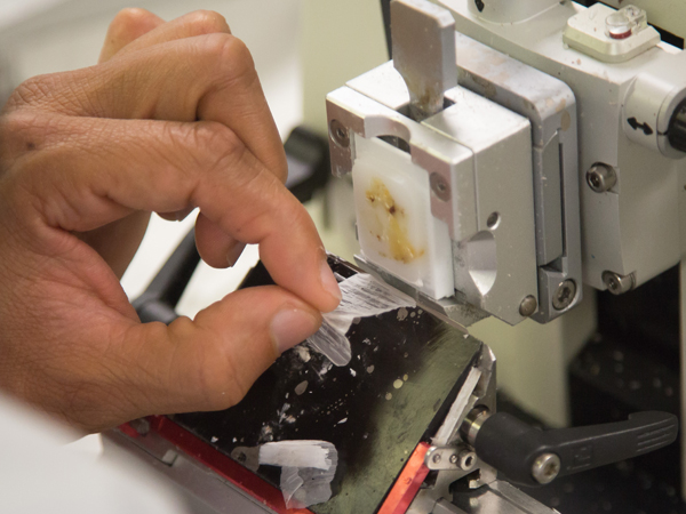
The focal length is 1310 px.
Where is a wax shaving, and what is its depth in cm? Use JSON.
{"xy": [351, 308], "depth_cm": 42.5}
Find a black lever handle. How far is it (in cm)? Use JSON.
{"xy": [563, 443], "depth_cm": 38.0}
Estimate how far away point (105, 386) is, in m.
0.39
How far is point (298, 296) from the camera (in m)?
0.41
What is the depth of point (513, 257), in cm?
38.5
